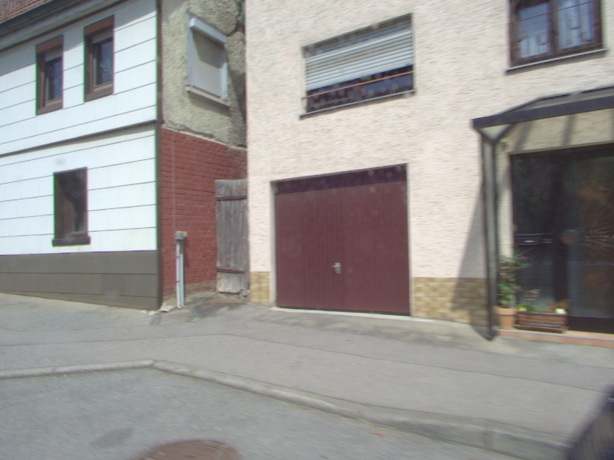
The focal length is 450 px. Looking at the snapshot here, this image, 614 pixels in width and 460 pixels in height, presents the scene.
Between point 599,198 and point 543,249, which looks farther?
point 543,249

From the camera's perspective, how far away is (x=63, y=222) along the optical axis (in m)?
8.74

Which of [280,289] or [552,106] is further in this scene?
[280,289]

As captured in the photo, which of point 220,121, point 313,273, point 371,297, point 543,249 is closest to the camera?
point 543,249

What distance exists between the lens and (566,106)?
4768mm

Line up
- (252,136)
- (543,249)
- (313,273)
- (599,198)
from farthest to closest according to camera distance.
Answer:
(252,136) > (313,273) > (543,249) > (599,198)

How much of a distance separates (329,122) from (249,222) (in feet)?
7.20

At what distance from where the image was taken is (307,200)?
7222mm

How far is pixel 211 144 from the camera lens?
8263mm

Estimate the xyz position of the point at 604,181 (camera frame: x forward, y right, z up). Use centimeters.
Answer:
(584, 406, 63)

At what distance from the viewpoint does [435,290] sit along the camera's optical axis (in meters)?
5.86

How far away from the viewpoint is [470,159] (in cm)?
562

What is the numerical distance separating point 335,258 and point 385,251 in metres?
0.86

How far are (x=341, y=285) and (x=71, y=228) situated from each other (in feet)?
17.8

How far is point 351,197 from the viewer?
6.76m

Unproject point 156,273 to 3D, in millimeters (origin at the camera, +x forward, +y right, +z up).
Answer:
(7212, -2369, -661)

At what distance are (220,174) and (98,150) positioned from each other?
2.08 meters

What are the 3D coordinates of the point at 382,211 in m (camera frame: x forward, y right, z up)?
(6.44, 1.10, 0.26)

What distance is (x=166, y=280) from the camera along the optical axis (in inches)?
288

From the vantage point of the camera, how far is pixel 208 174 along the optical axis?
818 centimetres

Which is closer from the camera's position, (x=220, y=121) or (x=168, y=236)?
(x=168, y=236)

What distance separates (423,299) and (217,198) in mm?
4228

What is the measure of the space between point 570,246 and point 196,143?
6045mm
